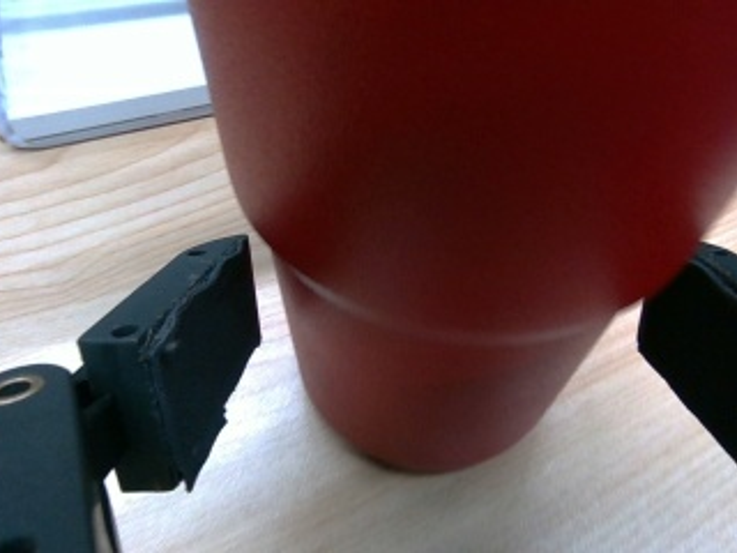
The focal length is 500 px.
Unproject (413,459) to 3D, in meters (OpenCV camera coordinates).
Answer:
(0.011, 0.043, 0.116)

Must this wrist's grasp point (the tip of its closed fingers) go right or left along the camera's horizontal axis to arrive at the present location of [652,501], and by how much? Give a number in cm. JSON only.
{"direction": "right", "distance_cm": 5.1}

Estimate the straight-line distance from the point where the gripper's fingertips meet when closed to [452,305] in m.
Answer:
0.046

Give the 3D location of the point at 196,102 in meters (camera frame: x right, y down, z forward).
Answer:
(-0.072, -0.074, 0.220)

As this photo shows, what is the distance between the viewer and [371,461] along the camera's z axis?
12.6cm

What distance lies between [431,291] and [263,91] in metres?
0.031

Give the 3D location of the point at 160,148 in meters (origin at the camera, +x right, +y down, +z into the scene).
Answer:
(-0.083, -0.052, 0.211)

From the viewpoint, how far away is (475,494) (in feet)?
0.396

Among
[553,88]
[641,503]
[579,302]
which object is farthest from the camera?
[641,503]

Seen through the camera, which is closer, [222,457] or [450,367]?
[450,367]

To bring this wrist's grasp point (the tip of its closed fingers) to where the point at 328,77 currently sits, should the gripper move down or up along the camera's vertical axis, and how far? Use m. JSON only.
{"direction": "up", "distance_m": 0.022}

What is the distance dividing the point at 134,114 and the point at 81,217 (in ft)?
0.179

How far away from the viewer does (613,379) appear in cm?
14.2

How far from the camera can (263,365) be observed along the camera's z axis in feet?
0.476

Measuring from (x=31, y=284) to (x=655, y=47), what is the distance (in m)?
0.179

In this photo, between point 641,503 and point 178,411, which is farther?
point 641,503

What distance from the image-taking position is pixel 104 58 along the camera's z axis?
0.234 metres

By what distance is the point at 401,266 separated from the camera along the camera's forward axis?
63 millimetres

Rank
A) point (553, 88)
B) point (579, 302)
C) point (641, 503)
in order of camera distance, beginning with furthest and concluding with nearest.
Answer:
point (641, 503) → point (579, 302) → point (553, 88)

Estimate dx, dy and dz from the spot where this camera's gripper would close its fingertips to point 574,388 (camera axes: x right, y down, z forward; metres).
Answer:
(0.039, 0.030, 0.030)

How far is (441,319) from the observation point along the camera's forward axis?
0.068 m

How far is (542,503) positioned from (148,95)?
206mm

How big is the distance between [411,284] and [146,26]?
0.255 m

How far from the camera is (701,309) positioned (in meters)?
0.080

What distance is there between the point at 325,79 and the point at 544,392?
78 mm

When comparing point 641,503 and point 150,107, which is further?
point 150,107

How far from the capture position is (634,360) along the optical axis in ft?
0.480
